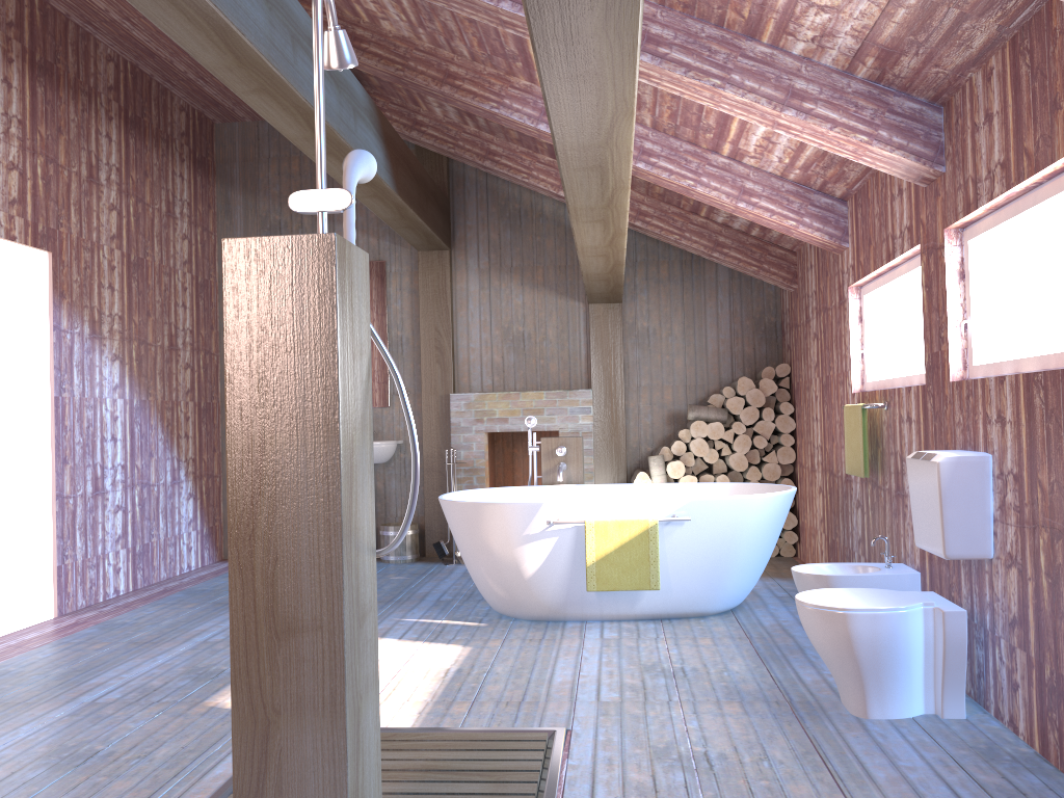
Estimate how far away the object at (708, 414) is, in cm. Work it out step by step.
Endpoints: (687, 412), (729, 415)
True size ≈ 31.5 cm
Size in the image = √((729 − 687)² + (415 − 412)²) = 42 px
Focal length ≈ 920 px
Distance = focal length × true size ÷ size in the image = 920 × 31.5 ÷ 42 = 690.0 cm
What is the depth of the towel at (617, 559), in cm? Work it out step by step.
Endpoints: (585, 555), (658, 555)
True size ≈ 36.6 cm
Size in the image = 658 − 585 = 73 px
Distance = focal length × true size ÷ size in the image = 920 × 36.6 ÷ 73 = 461.3 cm
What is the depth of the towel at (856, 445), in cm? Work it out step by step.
Endpoints: (854, 404), (857, 476)
True size ≈ 36.5 cm
Size in the image = √((857 − 854)² + (476 − 404)²) = 72 px
Distance = focal length × true size ÷ size in the image = 920 × 36.5 ÷ 72 = 466.4 cm
